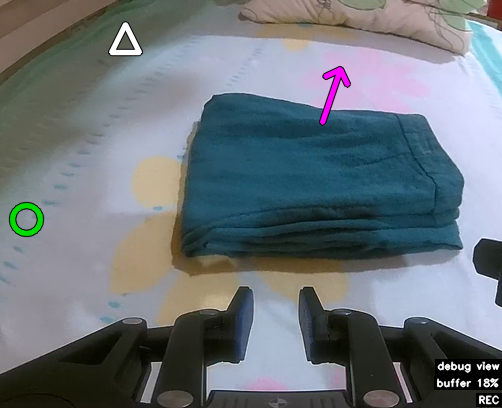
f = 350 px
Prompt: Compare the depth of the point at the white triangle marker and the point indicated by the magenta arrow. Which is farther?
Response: The point at the white triangle marker.

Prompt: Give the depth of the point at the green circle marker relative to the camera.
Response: Approximately 366 millimetres.

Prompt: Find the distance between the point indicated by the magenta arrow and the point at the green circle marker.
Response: Approximately 548 millimetres.

